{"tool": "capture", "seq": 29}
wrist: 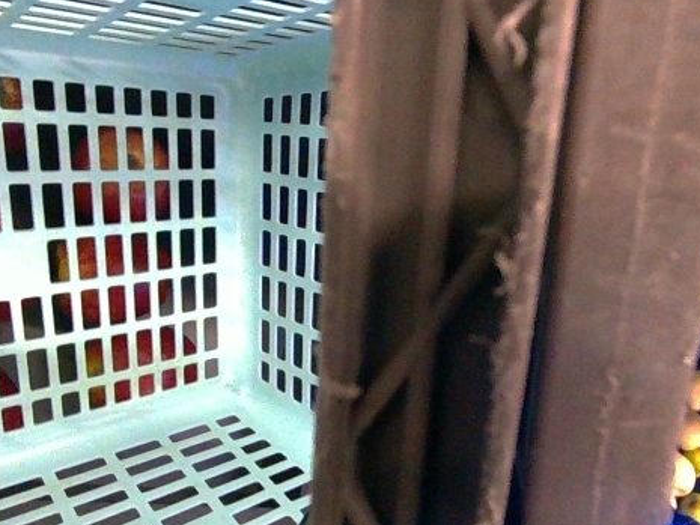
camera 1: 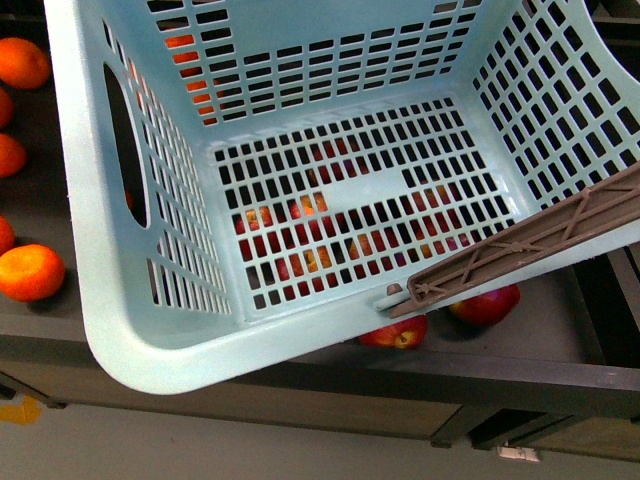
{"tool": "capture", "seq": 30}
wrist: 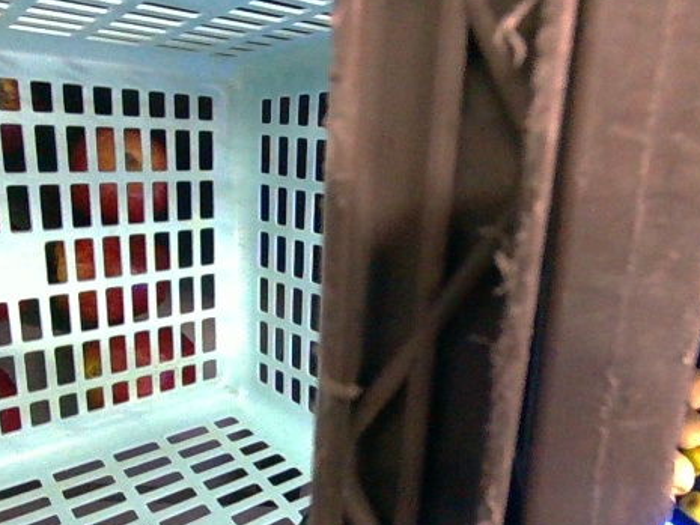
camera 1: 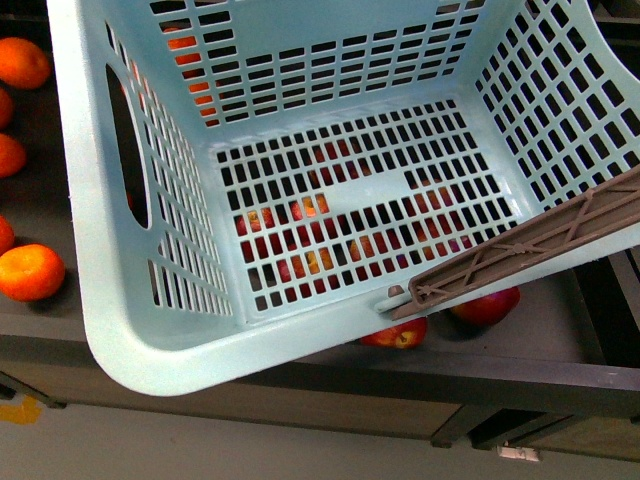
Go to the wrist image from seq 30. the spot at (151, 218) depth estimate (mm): 322
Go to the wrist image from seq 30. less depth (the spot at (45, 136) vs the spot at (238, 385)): spot at (45, 136)
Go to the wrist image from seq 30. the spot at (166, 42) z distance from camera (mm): 273
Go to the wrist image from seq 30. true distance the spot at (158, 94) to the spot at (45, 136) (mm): 58
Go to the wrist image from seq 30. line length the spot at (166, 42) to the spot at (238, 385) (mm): 196
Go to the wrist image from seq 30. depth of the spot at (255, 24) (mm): 242
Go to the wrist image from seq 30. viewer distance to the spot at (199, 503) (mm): 285
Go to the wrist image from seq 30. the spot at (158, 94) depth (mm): 316
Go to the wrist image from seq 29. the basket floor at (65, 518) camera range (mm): 274
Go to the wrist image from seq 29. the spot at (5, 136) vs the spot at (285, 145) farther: spot at (285, 145)
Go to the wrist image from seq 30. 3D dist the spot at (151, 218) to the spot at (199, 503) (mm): 146
